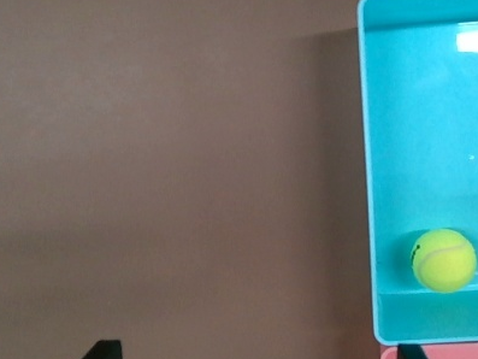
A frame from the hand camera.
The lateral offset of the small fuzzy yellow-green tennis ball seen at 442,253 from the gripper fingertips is 0.159 metres to the right.
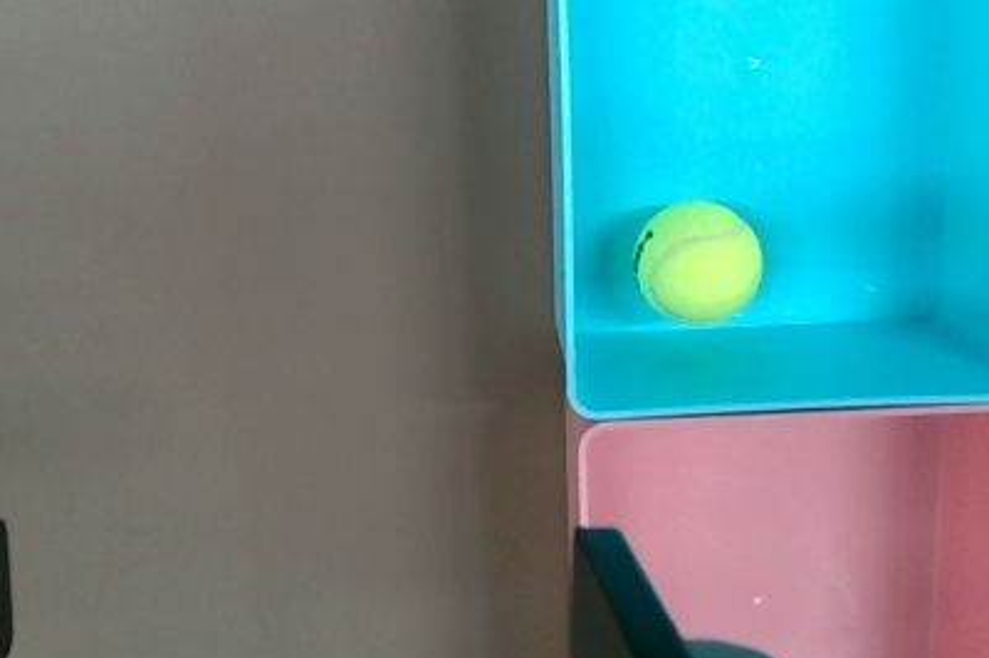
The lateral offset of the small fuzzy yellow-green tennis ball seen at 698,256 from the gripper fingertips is 0.183 metres to the right.
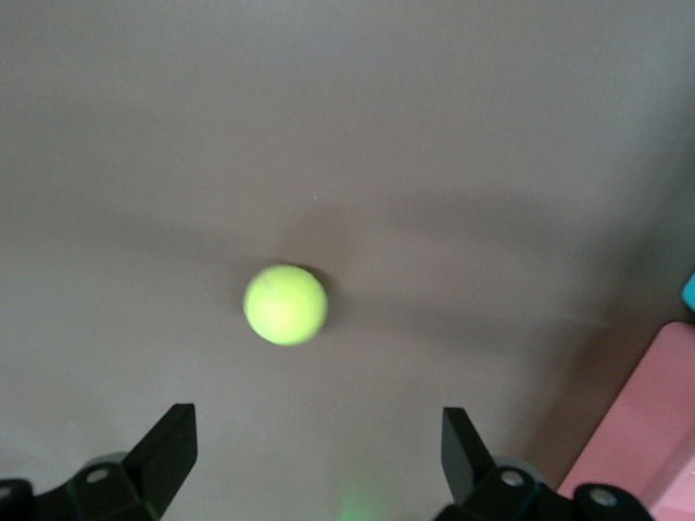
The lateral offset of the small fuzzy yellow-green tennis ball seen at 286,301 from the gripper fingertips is 0.037 metres to the left.
